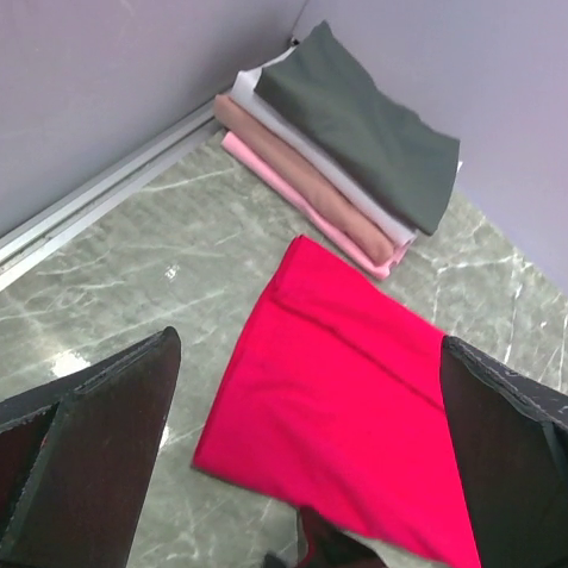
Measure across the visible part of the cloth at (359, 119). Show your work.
True size ~ 23.4 cm
Endpoints: (288, 56), (449, 199)
Size in pixels = sqrt((449 - 288)**2 + (199 - 56)**2) = 215 px
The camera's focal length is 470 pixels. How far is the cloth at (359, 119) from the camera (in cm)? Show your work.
Depth = focal length * true size / size in pixels = 470 * 23.4 / 215 = 51.2 cm
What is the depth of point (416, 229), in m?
0.506
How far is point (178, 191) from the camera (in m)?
0.486
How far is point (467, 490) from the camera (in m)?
0.119
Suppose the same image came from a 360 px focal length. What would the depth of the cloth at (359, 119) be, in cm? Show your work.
Depth = focal length * true size / size in pixels = 360 * 23.4 / 215 = 39.2 cm
